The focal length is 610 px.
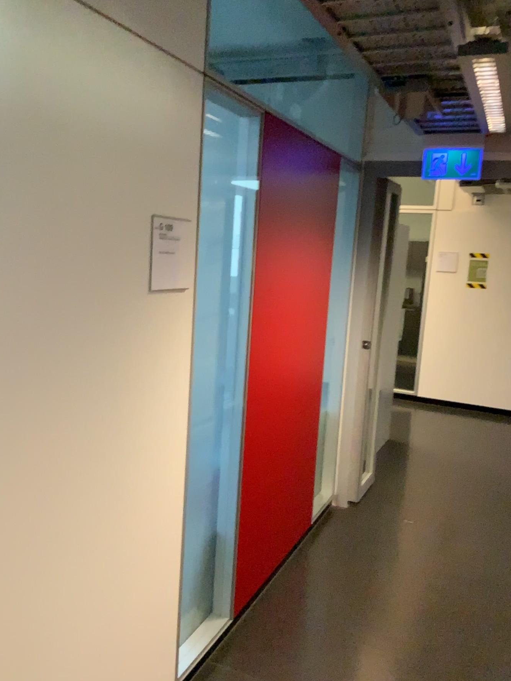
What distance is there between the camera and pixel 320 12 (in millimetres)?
1730

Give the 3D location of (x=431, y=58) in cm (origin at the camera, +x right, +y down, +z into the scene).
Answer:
(61, -98, 214)

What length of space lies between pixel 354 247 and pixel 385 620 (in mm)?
2112

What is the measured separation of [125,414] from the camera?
1686 millimetres

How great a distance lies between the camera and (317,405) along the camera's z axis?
334cm

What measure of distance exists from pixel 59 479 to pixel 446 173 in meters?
2.93

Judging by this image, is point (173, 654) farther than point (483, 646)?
No

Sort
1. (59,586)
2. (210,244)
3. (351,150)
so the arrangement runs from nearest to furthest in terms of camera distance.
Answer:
(59,586)
(210,244)
(351,150)

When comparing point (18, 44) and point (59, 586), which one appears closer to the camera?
point (18, 44)

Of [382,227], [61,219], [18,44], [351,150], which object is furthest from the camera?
[382,227]

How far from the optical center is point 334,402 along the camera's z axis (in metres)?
3.74

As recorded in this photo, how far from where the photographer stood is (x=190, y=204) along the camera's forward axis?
73.1 inches

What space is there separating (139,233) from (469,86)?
1.52 meters

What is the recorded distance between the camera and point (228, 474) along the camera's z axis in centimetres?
260

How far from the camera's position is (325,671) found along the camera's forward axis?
241 centimetres

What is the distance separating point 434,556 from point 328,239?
183 centimetres

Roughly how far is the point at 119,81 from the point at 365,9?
2.48 ft

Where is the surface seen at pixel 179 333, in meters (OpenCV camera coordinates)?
(-0.24, -0.02, 1.93)

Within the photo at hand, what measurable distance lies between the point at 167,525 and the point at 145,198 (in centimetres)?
105

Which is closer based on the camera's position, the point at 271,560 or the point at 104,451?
the point at 104,451

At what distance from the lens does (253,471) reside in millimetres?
2664

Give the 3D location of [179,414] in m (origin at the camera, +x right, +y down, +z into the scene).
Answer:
(-0.24, 0.24, 1.97)

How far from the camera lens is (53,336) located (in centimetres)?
138
